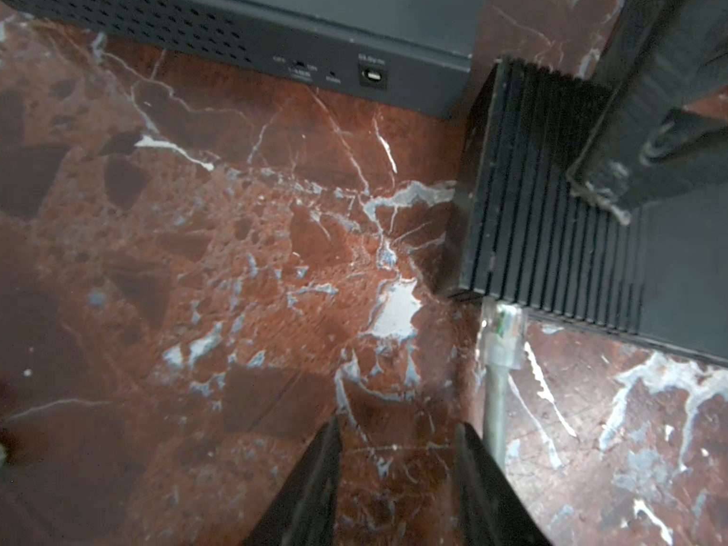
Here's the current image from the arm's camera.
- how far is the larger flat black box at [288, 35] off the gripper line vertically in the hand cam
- 10 centimetres up
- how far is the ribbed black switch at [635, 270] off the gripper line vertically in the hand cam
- 5 centimetres up
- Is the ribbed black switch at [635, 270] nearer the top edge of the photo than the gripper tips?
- Yes
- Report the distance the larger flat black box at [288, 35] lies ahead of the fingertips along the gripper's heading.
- 5 centimetres
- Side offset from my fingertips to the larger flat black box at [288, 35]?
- 3 centimetres left
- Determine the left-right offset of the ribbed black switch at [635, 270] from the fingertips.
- 7 centimetres right
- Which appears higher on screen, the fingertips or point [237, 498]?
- The fingertips
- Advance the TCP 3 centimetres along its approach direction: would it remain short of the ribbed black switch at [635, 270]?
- No
